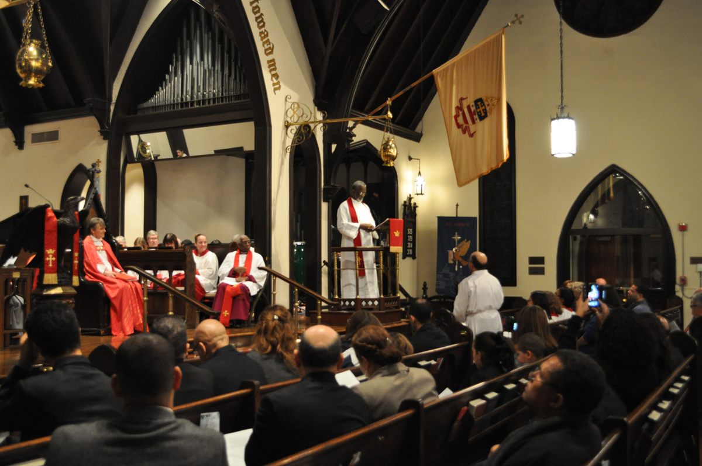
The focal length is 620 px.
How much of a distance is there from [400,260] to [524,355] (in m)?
8.32

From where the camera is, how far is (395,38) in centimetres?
1090

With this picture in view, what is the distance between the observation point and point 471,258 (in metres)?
6.00

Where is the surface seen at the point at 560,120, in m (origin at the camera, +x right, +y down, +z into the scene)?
(3.26, -1.76, 9.56)

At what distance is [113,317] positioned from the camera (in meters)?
6.33

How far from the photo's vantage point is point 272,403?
216cm

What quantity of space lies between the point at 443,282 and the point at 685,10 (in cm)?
645

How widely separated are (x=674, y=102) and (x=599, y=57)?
1538mm

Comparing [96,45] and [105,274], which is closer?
[105,274]

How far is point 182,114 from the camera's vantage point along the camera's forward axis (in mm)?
9719

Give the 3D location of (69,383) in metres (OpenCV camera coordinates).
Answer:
(-1.02, 0.54, 2.23)

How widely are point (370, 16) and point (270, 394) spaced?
24.7 ft

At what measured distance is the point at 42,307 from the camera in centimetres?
250

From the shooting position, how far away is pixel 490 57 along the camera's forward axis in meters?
6.70

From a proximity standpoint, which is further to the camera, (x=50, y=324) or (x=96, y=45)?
(x=96, y=45)

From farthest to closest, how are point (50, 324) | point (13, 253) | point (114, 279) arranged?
point (114, 279), point (13, 253), point (50, 324)

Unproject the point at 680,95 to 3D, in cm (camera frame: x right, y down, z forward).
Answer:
(572, -240, 1067)

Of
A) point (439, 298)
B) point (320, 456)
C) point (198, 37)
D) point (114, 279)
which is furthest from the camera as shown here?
point (439, 298)

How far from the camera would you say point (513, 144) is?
1205 cm

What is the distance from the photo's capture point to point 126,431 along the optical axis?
5.08 ft

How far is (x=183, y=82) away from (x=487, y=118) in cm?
543

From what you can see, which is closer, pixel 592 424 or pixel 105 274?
pixel 592 424

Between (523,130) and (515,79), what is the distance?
100 cm
